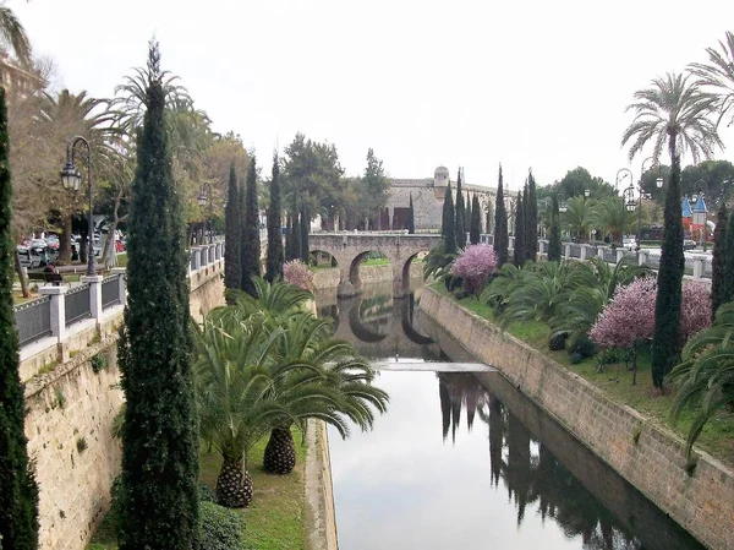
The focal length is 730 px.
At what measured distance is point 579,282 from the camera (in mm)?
22734

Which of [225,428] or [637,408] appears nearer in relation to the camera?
[225,428]

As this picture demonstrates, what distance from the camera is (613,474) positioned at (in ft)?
51.5

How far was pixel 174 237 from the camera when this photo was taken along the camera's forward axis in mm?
8336

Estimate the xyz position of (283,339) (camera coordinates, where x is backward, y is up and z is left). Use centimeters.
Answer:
(-1374, -122, 158)

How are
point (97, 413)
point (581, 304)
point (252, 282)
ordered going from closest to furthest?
point (97, 413) < point (581, 304) < point (252, 282)

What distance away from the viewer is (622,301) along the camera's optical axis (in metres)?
17.4

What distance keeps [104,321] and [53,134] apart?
1059 centimetres

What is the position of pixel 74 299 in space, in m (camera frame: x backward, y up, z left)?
(-9.78, -0.33, 3.93)

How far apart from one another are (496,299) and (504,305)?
112 centimetres

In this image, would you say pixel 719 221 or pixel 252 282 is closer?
pixel 719 221

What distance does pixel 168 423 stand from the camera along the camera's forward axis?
8023mm

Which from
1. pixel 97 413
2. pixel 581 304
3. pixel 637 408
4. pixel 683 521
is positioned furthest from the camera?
pixel 581 304

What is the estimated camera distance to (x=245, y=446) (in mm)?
11258

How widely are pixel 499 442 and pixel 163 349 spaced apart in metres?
13.3

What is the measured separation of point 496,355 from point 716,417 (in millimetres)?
13026

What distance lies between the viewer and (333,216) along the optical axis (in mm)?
68188

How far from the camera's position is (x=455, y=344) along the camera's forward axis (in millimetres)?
32969

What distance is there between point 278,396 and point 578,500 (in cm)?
760

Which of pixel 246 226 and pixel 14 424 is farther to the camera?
pixel 246 226

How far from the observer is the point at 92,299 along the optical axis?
34.7ft

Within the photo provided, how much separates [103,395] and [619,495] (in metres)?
10.3

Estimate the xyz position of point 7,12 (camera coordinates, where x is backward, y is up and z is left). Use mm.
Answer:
(-13375, 4803, 6588)
